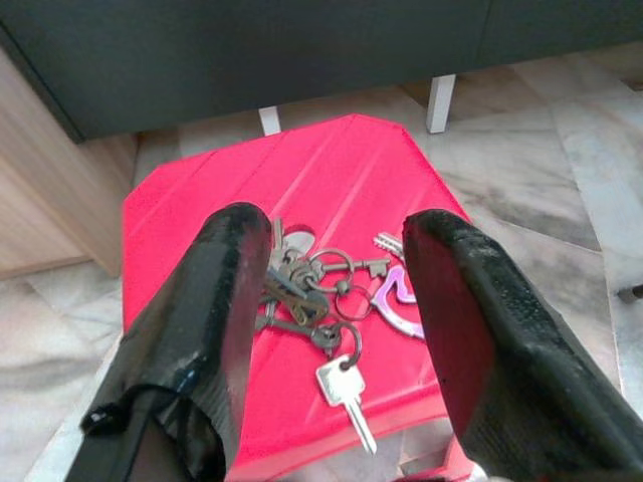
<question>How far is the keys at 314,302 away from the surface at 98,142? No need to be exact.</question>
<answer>Close to 79 cm.</answer>
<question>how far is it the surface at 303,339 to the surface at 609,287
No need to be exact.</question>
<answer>72 cm or so.</answer>
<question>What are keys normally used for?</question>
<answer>They are used to open and close locks.</answer>
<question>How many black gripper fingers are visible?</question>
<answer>There are two black gripper fingers.</answer>
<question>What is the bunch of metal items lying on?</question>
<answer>A red plastic stool.</answer>
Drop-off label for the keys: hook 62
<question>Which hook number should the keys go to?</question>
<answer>The keys should go to hook 62.</answer>
